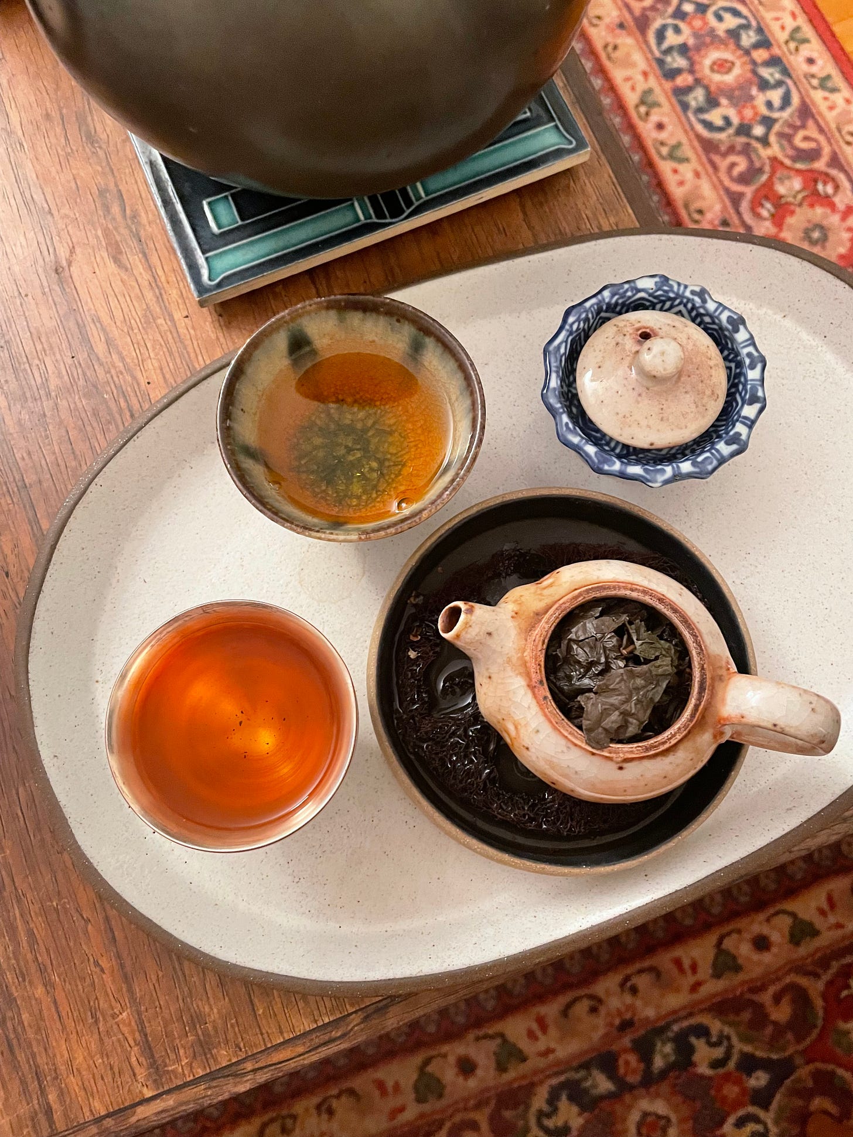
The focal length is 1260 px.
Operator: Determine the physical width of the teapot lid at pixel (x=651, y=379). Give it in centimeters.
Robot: 5.1
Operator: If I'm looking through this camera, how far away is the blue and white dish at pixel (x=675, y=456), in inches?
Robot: 17.3
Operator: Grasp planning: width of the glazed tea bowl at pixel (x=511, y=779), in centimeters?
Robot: 12.8
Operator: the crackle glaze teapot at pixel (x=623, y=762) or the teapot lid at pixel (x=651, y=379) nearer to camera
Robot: crackle glaze teapot
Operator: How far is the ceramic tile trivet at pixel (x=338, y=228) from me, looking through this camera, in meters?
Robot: 0.455
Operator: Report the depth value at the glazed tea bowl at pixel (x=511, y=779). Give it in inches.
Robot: 16.6
